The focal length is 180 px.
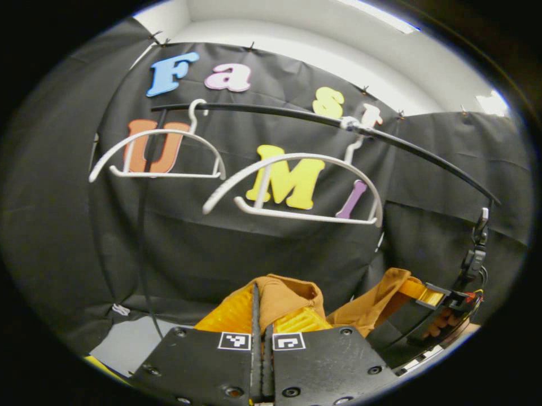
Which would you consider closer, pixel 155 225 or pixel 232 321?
pixel 232 321

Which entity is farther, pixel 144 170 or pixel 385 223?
pixel 385 223

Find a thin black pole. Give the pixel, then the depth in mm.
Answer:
[142, 205], 327 mm

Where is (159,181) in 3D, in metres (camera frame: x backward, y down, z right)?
(-0.616, -0.101, -0.442)

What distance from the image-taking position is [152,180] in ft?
1.989

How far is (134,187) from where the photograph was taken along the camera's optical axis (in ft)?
1.980

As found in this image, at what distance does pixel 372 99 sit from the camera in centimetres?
81.6

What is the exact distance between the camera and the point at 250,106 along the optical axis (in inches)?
10.32

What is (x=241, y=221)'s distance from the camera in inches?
28.85

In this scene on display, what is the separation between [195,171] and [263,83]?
0.563 meters

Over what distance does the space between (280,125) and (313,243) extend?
0.652 meters

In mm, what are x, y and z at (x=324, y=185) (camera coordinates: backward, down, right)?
(-843, -95, 261)

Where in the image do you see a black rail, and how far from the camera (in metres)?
(299, 115), 0.250 metres

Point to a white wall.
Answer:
(356, 39)

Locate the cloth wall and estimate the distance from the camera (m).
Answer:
(220, 248), 0.738 m

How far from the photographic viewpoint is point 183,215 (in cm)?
66.9

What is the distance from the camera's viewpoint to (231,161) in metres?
0.711

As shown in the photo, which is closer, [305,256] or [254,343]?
[254,343]

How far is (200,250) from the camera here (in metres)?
0.719

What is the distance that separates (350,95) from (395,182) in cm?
62.2

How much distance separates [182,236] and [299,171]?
1.972ft
